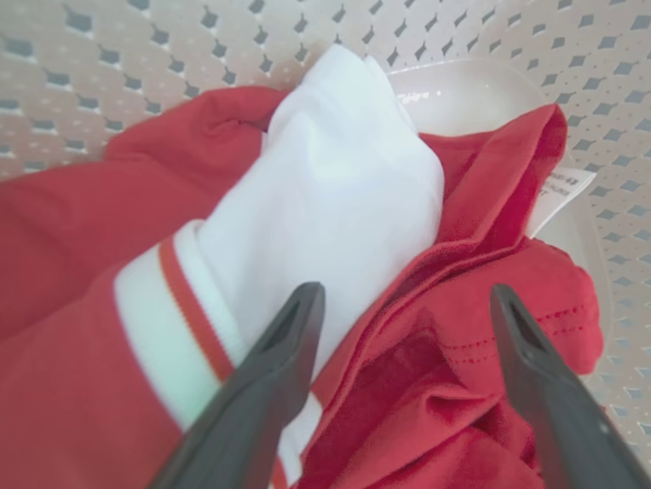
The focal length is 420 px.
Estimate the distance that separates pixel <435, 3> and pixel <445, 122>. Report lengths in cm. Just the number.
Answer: 4.8
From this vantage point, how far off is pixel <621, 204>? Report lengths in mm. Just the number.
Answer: 163
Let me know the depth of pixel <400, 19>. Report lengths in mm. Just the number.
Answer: 165
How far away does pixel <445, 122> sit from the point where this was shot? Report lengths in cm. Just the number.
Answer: 19.0
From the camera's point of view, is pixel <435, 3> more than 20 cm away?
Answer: nope
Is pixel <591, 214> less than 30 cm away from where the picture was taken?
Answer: yep
